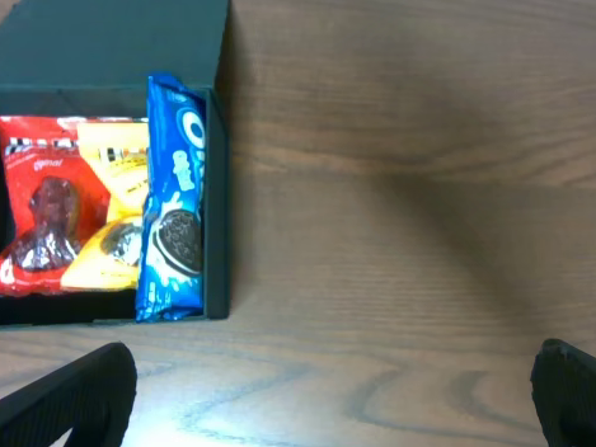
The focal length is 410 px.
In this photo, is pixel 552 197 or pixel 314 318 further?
pixel 552 197

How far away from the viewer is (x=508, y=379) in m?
0.36

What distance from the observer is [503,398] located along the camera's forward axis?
1.164ft

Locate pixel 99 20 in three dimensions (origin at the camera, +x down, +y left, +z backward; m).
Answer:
(-0.189, 0.184, -0.396)

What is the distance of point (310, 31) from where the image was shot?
0.44 metres

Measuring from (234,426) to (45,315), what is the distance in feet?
0.58

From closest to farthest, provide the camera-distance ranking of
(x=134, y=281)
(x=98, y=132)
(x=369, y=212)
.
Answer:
(x=134, y=281), (x=98, y=132), (x=369, y=212)

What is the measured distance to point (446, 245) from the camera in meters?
0.39

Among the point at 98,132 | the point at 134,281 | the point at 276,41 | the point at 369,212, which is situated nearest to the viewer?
the point at 134,281

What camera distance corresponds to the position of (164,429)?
0.35 meters

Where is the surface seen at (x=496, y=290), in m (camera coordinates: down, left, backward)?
(0.063, -0.188, -0.376)

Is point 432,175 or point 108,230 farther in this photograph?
point 432,175

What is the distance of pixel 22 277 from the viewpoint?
0.34m

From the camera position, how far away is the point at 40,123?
36.8 centimetres

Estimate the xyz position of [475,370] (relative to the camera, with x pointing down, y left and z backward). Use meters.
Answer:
(0.133, -0.161, -0.360)

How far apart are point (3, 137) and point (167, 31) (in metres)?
0.17

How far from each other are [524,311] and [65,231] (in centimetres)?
40.6

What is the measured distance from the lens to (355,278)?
379 millimetres

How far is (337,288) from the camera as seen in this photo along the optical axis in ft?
1.24

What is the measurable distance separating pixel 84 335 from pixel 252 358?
5.69 inches

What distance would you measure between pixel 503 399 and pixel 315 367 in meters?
0.17

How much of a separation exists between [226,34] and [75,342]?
328 mm
